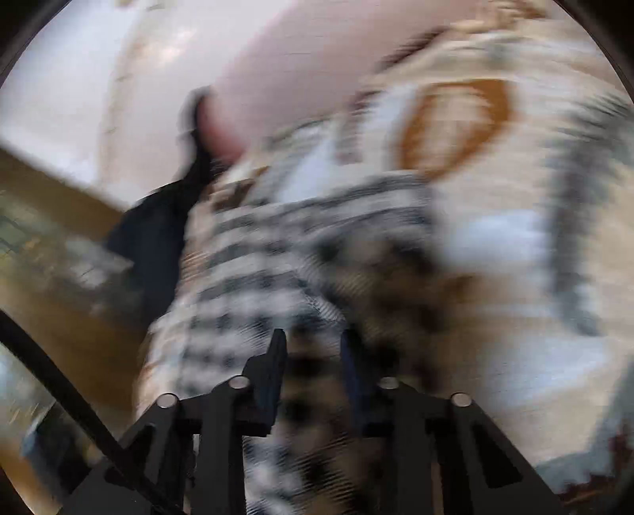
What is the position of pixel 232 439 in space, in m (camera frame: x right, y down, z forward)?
(-0.022, 0.047, 0.053)

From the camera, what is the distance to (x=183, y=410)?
0.065 meters

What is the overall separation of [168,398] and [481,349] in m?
0.136

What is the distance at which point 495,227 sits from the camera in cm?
10.8

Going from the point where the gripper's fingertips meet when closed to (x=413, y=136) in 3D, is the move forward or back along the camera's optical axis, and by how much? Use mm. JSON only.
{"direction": "forward", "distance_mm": 52}

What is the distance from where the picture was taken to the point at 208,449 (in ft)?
0.157

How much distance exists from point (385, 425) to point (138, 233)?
2.090 feet

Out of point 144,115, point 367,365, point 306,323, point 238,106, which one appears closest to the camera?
point 367,365

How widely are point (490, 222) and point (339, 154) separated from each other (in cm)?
19.5

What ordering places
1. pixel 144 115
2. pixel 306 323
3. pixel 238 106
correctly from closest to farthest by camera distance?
pixel 306 323 < pixel 238 106 < pixel 144 115

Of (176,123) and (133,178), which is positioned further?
(133,178)

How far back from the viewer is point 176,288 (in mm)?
474

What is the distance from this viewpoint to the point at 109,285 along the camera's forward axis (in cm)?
85.3

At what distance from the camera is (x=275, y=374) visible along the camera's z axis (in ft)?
0.289

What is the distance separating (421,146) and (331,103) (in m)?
0.222

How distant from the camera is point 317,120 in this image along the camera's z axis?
1.122 feet

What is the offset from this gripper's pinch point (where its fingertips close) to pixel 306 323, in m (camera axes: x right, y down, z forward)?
(-0.004, -0.009, 0.002)

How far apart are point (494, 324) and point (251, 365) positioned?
11.6 cm

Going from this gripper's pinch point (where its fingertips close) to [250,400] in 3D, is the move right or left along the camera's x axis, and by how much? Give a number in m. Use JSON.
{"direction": "left", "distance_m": 0.022}

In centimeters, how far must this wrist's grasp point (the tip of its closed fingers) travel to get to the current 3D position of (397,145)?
18.4

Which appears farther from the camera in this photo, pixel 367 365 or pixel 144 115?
pixel 144 115

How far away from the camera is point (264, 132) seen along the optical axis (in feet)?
1.249

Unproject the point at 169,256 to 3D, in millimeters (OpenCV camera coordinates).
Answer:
(-314, -34, 467)

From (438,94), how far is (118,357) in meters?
1.357

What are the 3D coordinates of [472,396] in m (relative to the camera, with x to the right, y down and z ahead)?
(0.077, 0.060, 0.087)

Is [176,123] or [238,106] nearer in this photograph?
[238,106]

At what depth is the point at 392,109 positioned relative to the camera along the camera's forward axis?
0.723 feet
